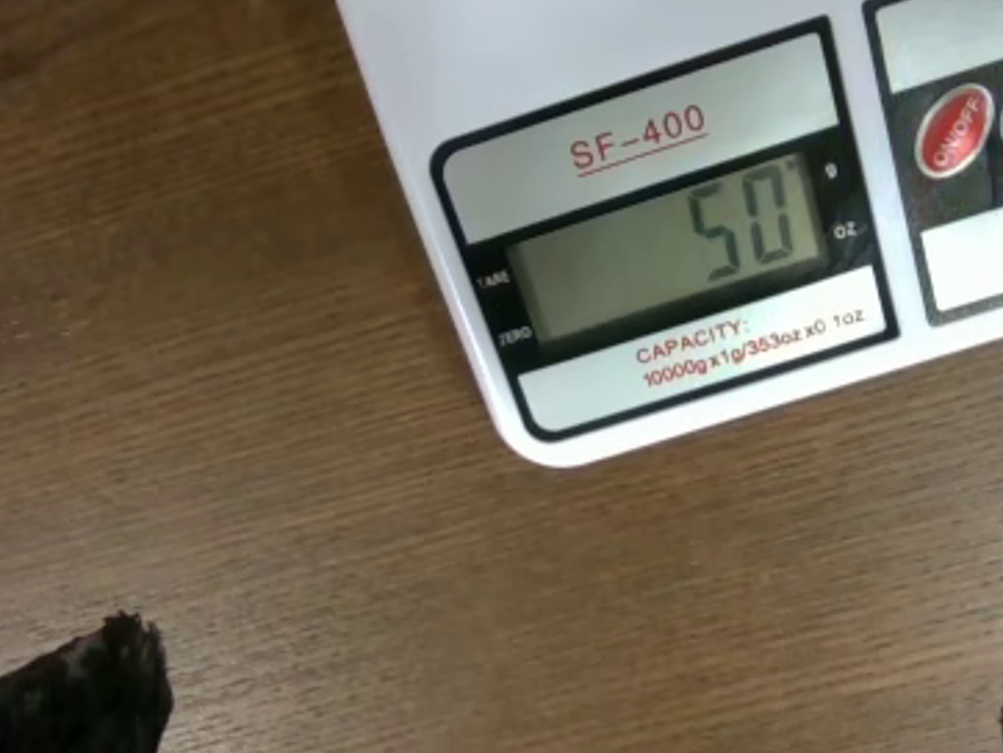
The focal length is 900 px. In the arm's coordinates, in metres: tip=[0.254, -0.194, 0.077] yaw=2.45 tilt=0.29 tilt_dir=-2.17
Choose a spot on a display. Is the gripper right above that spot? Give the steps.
Display: at (721, 231)
Where the gripper would land: (610, 462)
Error right in the picture ≈ 0.019 m
Error up in the picture ≈ 0.047 m
Picture right, in the arm's axes = (cos(yaw), sin(yaw)) = (cos(2.45), sin(2.45)) = (-0.770, 0.638)
Picture up, in the arm's axes = (-sin(yaw), cos(yaw)) = (-0.638, -0.770)
Move = error right × picture right + error up × picture up = 0.019 × (-0.770, 0.638) + 0.047 × (-0.638, -0.770) = (-0.045, -0.024) m
Goal = tip + move = (0.254, -0.194) + (-0.045, -0.024) = (0.209, -0.218) m
Distance to move = √((-0.045)² + (-0.024)²) = 0.051 m
Lined up (within 0.02 m)? 0.051 ≥ 0.02, so no
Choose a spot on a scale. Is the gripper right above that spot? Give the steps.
Scale: at (832, 117)
Where the gripper would land: (610, 462)
Error right in the picture ≈ 0.036 m
Error up in the picture ≈ 0.066 m
Picture right, in the arm's axes = (cos(yaw), sin(yaw)) = (cos(2.45), sin(2.45)) = (-0.770, 0.638)
Picture up, in the arm's axes = (-sin(yaw), cos(yaw)) = (-0.638, -0.770)
Move = error right × picture right + error up × picture up = 0.036 × (-0.770, 0.638) + 0.066 × (-0.638, -0.770) = (-0.070, -0.028) m
Goal = tip + move = (0.254, -0.194) + (-0.070, -0.028) = (0.184, -0.222) m
Distance to move = √((-0.070)² + (-0.028)²) = 0.075 m
Lined up (within 0.02 m)? 0.075 ≥ 0.02, so no
